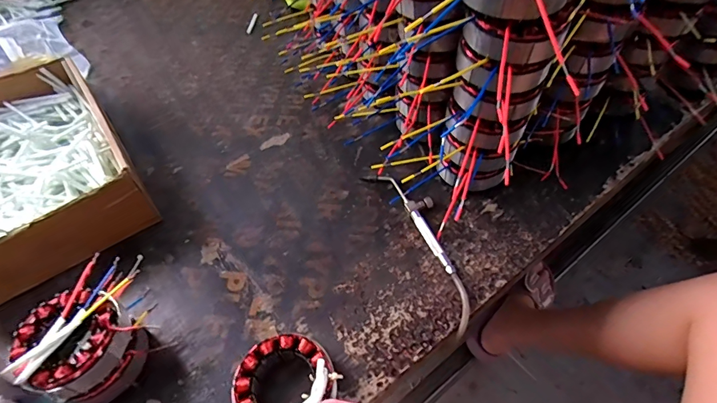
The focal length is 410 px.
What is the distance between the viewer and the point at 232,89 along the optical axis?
68.1 cm

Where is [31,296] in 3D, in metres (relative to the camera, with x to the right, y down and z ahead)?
(-0.367, 0.107, 0.460)

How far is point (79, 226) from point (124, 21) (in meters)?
0.583

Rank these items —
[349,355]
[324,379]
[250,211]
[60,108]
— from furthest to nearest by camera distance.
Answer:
[60,108] → [250,211] → [349,355] → [324,379]

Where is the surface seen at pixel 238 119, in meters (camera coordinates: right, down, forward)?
(-0.185, -0.127, 0.632)

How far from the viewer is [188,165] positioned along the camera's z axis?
22.55 inches

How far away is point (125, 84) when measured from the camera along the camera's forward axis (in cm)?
70.3

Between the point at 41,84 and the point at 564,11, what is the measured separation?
2.262ft

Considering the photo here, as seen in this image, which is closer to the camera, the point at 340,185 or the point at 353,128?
the point at 340,185

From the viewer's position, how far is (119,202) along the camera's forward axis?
1.507 ft

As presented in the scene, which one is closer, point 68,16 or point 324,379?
point 324,379

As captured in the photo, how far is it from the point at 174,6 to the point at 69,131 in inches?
17.64

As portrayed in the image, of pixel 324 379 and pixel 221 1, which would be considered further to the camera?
pixel 221 1

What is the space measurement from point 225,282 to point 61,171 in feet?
0.839

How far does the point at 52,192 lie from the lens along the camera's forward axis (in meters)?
0.494

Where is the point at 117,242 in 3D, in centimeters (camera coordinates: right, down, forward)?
(-28.7, 4.9, 48.7)

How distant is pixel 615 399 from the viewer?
2.718 feet

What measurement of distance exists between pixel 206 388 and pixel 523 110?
0.411 m

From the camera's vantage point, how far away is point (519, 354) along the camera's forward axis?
2.921ft

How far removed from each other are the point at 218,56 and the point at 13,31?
0.289m

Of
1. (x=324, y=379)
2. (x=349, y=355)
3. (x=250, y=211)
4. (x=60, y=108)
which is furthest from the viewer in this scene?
(x=60, y=108)

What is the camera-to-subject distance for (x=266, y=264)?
0.471 meters

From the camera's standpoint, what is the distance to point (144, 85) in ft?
2.287
